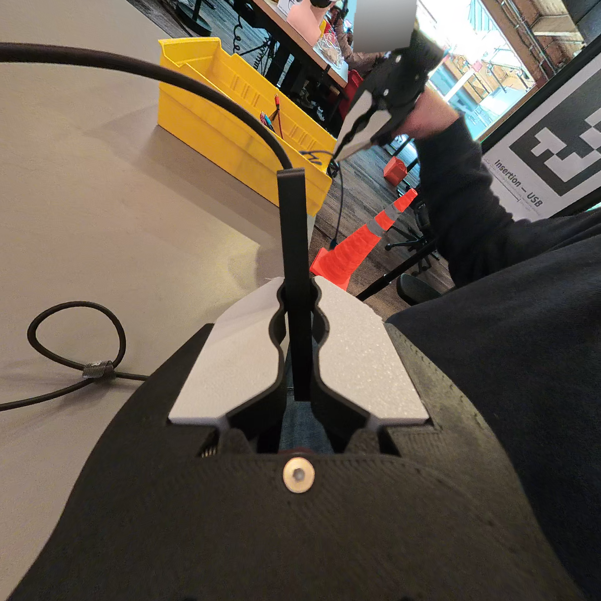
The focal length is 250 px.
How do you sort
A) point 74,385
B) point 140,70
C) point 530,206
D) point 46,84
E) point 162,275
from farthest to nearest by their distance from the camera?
point 530,206 → point 46,84 → point 162,275 → point 74,385 → point 140,70

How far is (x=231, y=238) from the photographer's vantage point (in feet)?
1.157

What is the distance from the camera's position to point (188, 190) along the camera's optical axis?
1.168 ft

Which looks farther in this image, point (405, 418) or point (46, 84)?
point (46, 84)

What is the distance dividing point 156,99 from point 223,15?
5252 mm

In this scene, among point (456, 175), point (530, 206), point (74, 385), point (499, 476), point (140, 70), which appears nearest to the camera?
point (499, 476)

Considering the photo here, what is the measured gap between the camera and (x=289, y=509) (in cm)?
4.5

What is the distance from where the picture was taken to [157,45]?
532mm

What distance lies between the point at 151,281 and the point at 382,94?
414 mm

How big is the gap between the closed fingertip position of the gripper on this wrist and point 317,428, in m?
0.213

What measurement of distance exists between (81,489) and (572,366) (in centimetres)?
28.0

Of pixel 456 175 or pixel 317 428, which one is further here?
pixel 456 175

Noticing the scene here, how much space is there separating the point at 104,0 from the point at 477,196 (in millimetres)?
810

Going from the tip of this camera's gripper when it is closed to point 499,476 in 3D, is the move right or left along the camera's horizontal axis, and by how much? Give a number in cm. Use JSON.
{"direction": "right", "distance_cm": 4.1}

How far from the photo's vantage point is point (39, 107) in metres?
0.287

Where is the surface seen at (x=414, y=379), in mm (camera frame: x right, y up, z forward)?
(33, -23, 72)

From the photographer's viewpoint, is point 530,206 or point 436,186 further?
point 530,206

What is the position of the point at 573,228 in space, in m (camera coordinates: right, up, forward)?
(0.358, 0.094, 0.330)

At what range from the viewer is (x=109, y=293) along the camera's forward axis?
0.744ft

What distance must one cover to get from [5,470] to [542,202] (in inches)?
32.64

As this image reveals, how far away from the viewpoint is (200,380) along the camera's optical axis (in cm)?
7.2

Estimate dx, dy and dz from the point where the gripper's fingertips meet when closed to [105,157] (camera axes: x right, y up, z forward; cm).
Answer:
(-23.5, 16.2, 16.0)

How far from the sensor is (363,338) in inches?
3.42

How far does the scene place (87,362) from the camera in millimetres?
193

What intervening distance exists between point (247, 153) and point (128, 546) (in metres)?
0.453

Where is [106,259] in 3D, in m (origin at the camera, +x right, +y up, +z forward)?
(-0.186, 0.039, 0.242)

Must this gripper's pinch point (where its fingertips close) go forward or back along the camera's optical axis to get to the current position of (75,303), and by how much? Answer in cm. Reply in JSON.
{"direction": "forward", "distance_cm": 5.1}
